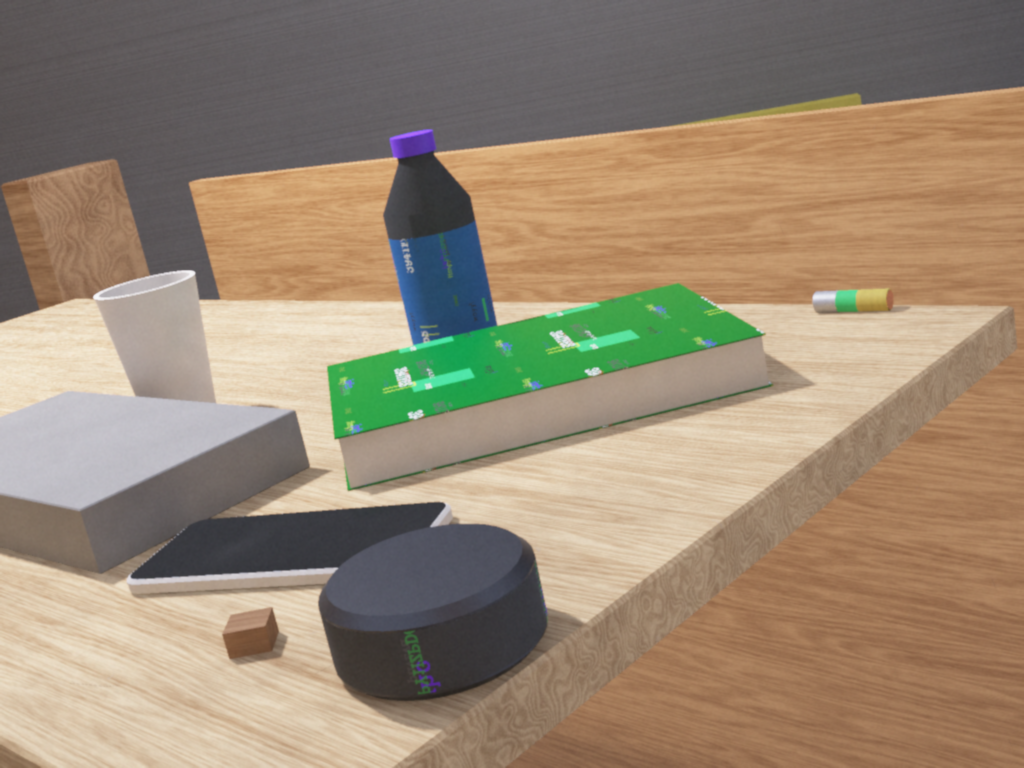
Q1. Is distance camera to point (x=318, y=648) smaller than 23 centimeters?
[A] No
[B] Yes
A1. A

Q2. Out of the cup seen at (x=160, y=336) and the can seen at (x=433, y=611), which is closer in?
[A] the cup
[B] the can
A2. B

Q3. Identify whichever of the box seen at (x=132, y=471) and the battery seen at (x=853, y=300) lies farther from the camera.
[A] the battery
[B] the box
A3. A

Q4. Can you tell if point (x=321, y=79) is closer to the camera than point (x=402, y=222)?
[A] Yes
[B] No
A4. B

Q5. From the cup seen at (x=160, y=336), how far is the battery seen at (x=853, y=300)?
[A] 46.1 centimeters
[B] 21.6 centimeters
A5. A

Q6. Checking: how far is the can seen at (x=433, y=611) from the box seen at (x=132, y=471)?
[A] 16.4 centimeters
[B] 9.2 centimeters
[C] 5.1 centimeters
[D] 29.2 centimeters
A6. D

